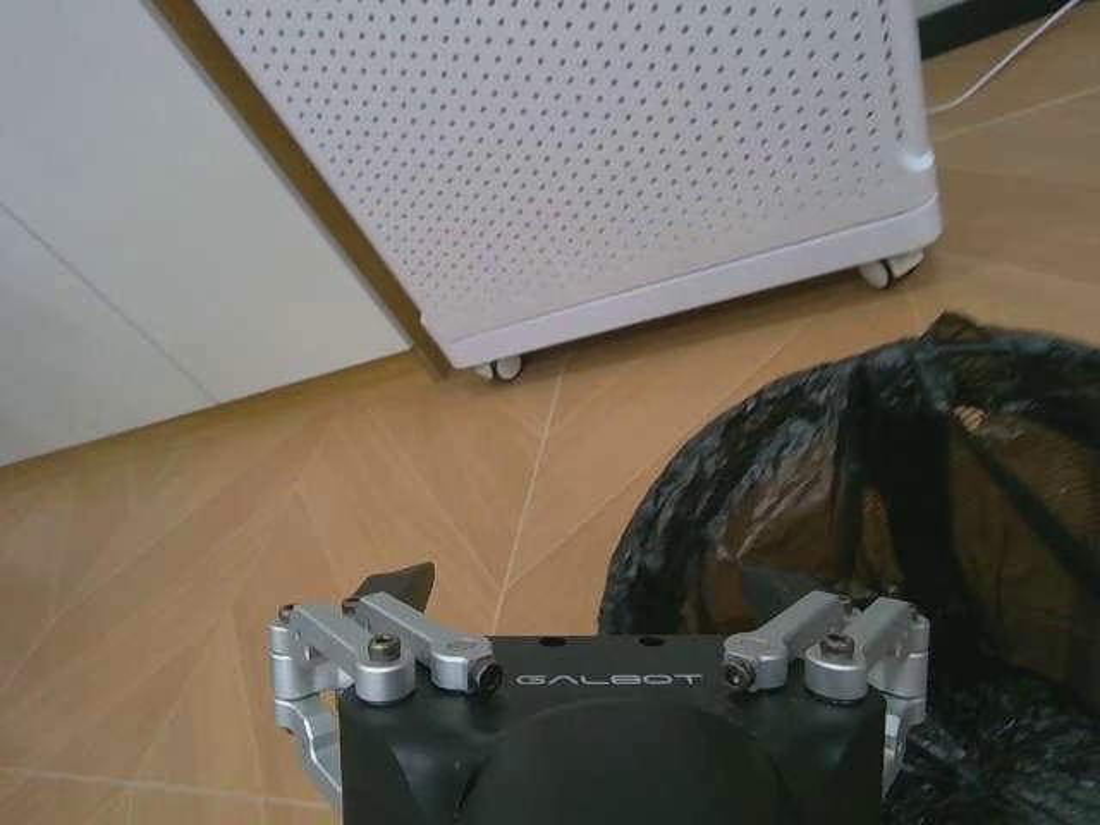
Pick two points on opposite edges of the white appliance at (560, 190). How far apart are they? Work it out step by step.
Physical span ≈ 61.3 cm
Edges: (332, 190), (937, 190)
Apparent span = 937 - 332 = 605 px
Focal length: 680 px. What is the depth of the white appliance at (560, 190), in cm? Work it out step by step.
Depth = focal length × physical span / apparent span = 680 × 61.3 / 605 = 68.9 cm
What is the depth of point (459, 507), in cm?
77.4
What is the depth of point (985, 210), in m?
0.714
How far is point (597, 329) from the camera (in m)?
0.818
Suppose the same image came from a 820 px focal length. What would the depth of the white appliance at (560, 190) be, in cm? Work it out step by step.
Depth = focal length × physical span / apparent span = 820 × 61.3 / 605 = 83.1 cm
